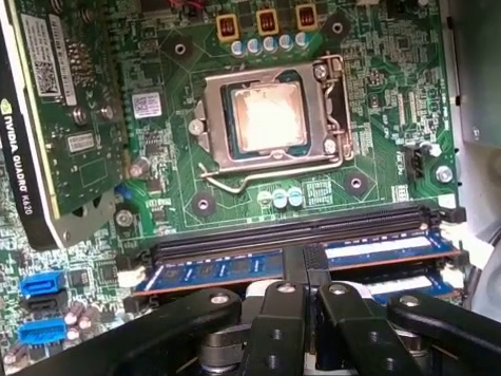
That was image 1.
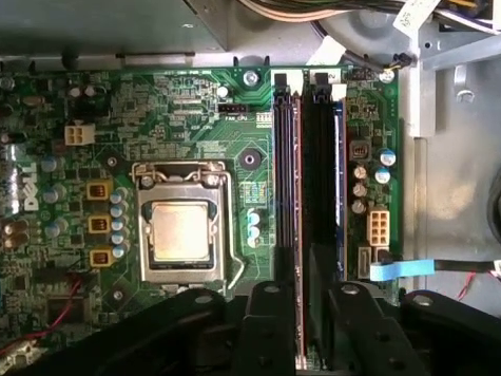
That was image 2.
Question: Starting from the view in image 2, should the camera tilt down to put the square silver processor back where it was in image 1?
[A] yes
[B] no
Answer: A

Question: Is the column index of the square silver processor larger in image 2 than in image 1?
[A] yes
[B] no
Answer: B

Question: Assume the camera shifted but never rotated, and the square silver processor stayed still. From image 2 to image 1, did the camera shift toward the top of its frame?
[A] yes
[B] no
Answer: B

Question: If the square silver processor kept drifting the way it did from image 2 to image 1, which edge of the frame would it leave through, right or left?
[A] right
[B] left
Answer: A

